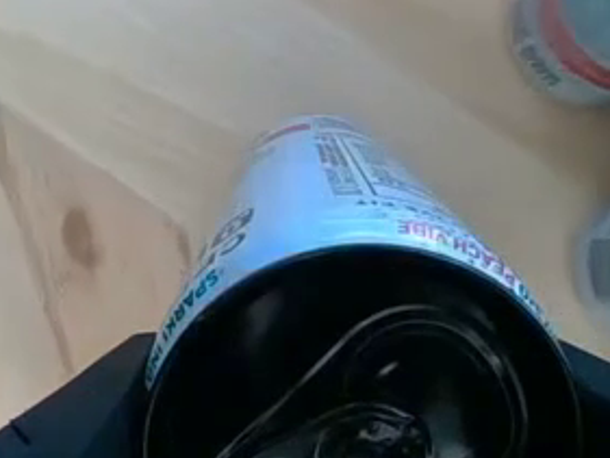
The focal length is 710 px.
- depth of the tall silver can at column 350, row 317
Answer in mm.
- I'd estimate 84 mm.
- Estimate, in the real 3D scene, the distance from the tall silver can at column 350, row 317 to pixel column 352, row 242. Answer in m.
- approx 0.009 m
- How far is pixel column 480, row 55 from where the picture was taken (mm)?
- 248 mm from the camera.
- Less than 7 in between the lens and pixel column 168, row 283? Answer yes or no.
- no
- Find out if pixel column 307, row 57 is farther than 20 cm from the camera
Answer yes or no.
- yes
